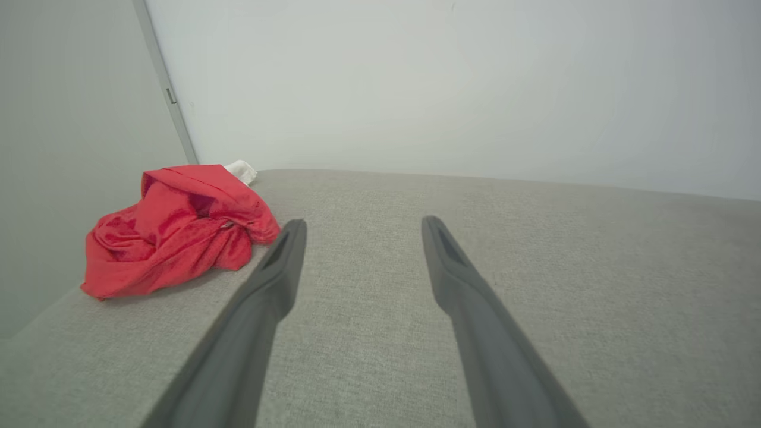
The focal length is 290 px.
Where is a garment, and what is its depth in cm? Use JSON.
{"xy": [188, 230], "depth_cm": 26.3}
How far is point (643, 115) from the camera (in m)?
0.55
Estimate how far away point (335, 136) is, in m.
0.68
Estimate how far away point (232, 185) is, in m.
0.31
